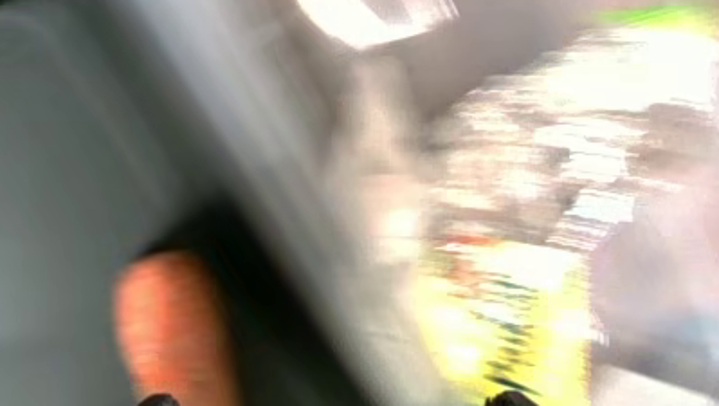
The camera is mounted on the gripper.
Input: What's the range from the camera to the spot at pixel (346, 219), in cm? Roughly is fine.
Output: In this image, the depth of the spot at pixel (346, 219) is roughly 22 centimeters.
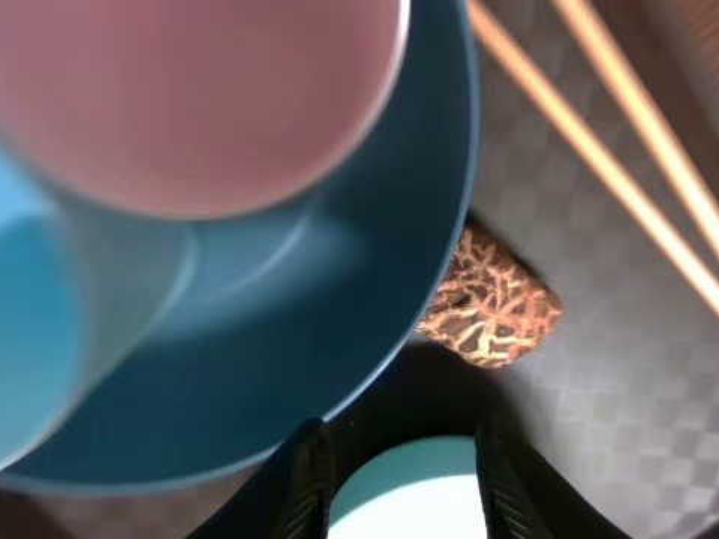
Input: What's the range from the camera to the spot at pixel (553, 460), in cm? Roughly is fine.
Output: In this image, the depth of the spot at pixel (553, 460) is roughly 19 centimeters.
